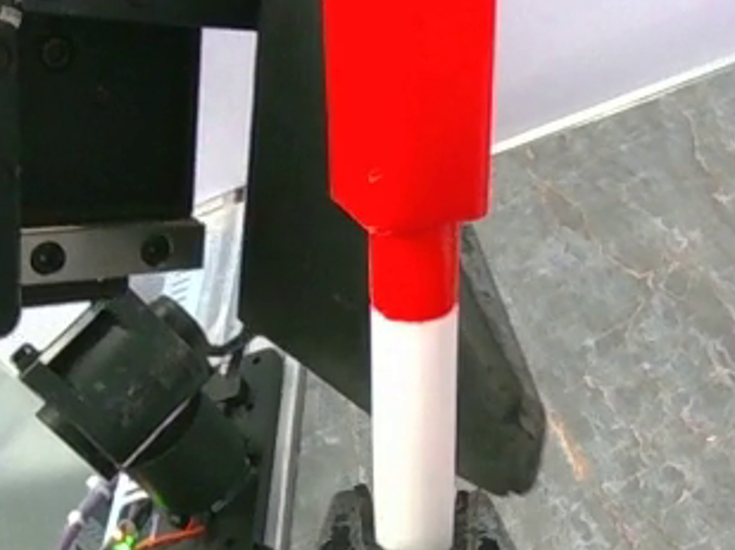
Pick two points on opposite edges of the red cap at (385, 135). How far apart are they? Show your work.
True size ≈ 1.5 cm
Opposite edges: (329, 135), (488, 135)
Size in pixels = 488 - 329 = 159 px
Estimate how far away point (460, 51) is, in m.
0.09
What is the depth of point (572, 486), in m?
0.51
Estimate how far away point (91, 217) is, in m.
0.18
